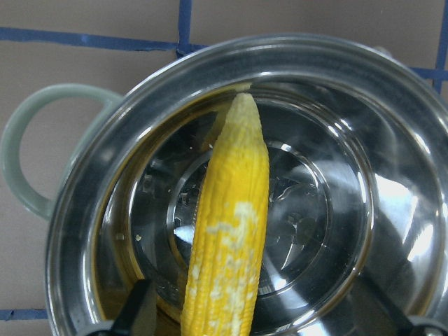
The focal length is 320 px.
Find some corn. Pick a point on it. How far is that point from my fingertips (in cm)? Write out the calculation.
Where the fingertips would meet: at (250, 285), depth ~ 16.0 cm
Corn: at (221, 288), depth ~ 21.5 cm
Ahead = object depth - fingertip depth = 21.5 - 16.0 = 5.5 cm
Right of the fingertips ~ -1.6 cm
Down from the fingertips ~ 2.2 cm
Distance = sqrt(ahead**2 + right**2 + down**2) = sqrt(5.5**2 + (-1.6)**2 + 2.2**2) = 6.1 cm
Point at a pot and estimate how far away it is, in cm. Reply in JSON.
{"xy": [330, 220], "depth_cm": 27.9}
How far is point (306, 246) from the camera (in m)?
0.284
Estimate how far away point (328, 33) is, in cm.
29.2
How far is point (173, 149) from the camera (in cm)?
24.2
